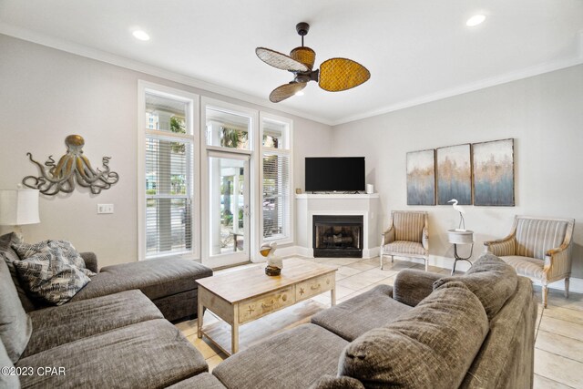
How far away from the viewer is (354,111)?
18.3ft

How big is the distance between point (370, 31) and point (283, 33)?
0.93 m

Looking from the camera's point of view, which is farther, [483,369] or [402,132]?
[402,132]

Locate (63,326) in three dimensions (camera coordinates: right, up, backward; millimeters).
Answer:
(-1388, -804, -1602)

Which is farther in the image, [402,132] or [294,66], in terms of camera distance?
[402,132]

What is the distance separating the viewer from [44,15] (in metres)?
2.59

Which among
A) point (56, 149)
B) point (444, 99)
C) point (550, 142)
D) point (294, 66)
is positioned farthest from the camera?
point (444, 99)

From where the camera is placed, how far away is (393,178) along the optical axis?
5.21m

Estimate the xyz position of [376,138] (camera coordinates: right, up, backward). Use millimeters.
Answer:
(1767, 1172, -5461)

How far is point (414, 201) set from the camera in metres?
4.85

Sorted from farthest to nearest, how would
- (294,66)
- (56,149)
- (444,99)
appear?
(444,99) → (56,149) → (294,66)

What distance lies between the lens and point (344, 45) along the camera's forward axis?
10.1 feet

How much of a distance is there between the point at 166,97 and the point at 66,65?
1128 mm

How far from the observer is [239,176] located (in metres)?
4.78

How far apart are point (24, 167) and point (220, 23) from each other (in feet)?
8.48

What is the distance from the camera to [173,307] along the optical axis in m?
2.49

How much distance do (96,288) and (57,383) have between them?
1180 mm

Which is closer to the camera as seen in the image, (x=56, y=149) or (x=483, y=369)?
(x=483, y=369)

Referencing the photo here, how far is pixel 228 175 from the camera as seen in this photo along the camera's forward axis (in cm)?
464

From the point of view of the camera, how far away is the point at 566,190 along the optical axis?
3.42 metres

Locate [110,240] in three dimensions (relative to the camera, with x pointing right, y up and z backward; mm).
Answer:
(-2273, -573, -3309)

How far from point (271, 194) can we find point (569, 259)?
4.35 meters

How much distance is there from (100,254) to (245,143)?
109 inches
